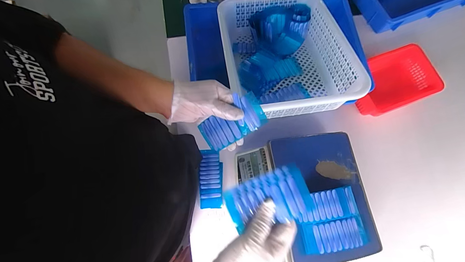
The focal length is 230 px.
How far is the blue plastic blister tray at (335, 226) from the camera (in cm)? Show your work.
Edges: (299, 229), (360, 217)
Real span ≈ 12.6 cm
Span in the image = √((360 - 299)² + (229 - 217)²) = 62 px
Distance from the camera = focal length · real span / span in the image = 230 · 12.6 / 62 = 46.7 cm
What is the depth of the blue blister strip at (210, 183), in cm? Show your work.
Edges: (210, 149), (210, 208)
Real span ≈ 15.7 cm
Span in the image = 208 - 149 = 59 px
Distance from the camera = focal length · real span / span in the image = 230 · 15.7 / 59 = 61.2 cm
